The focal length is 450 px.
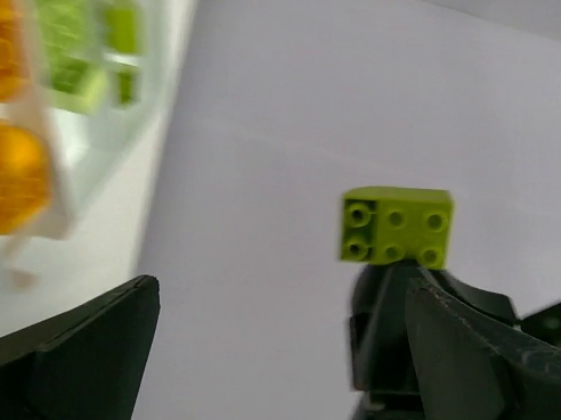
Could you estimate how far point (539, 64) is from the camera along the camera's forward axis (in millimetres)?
652

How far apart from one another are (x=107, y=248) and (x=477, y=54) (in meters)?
0.57

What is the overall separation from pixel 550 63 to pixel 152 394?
2.566ft

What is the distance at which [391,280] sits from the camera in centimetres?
20.4

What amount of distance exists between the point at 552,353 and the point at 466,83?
653 millimetres

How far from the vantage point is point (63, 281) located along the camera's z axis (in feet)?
1.35

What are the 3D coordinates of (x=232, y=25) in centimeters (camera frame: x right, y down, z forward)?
(-6.9, -26.4, 65.8)

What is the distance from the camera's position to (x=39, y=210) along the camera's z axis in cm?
31.1

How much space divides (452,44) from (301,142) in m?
0.26

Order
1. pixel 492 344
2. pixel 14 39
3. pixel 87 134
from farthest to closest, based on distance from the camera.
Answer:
pixel 87 134, pixel 14 39, pixel 492 344

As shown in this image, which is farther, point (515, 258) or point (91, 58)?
point (515, 258)

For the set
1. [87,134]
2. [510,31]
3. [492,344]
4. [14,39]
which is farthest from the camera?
[510,31]

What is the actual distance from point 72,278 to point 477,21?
633mm

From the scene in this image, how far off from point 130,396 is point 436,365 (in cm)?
8.5

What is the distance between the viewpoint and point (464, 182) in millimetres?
663

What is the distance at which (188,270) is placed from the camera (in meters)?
0.68

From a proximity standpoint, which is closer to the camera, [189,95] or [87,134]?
[87,134]

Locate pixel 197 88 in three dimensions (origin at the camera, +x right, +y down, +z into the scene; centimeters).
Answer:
(-11.9, -17.5, 66.1)

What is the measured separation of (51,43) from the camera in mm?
278

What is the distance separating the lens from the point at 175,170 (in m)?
0.67

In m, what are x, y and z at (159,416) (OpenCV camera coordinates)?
(-0.191, 0.325, 0.689)

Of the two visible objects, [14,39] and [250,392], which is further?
[250,392]

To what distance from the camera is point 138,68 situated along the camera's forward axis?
450 mm
